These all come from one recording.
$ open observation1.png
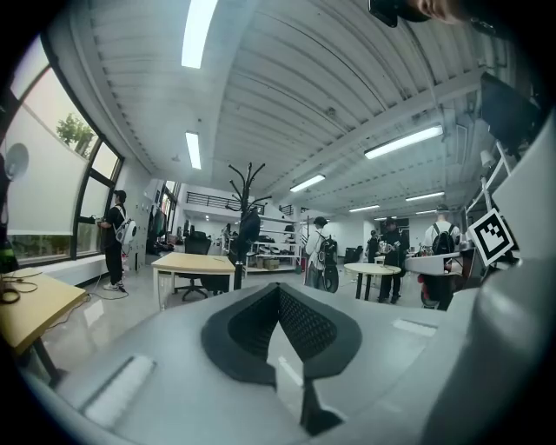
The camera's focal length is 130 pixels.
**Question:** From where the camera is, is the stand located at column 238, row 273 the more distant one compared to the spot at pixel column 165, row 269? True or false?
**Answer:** false

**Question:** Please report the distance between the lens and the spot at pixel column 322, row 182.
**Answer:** The camera is 356 cm from the spot at pixel column 322, row 182.

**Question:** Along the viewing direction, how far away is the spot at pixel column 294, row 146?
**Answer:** Roughly 224 cm from the viewpoint.

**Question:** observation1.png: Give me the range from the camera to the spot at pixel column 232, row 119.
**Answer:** It's 164 cm away.

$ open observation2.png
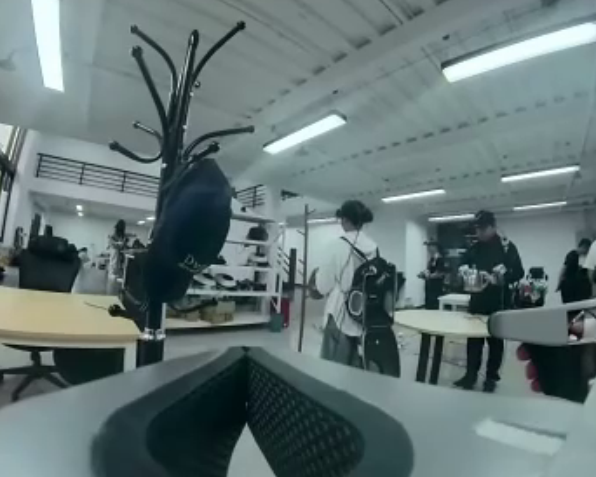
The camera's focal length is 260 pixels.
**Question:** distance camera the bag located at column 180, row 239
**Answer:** The depth is 41 cm.

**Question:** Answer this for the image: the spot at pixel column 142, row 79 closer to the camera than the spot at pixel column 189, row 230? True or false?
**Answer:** false

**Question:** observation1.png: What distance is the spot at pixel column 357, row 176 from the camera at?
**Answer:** Around 296 cm.

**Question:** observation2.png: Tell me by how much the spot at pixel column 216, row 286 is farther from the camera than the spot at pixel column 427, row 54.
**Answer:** My estimate is 185 cm.

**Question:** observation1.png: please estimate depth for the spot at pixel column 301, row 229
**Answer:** Its depth is about 490 cm.

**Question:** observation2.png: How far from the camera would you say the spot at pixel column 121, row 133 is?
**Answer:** It's 312 cm away.

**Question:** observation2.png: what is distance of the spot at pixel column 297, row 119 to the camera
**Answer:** I'd say 299 cm.

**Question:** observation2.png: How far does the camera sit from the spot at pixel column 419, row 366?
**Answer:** Maybe 193 cm.

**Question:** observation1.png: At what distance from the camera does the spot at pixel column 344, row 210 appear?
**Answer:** Roughly 535 cm.

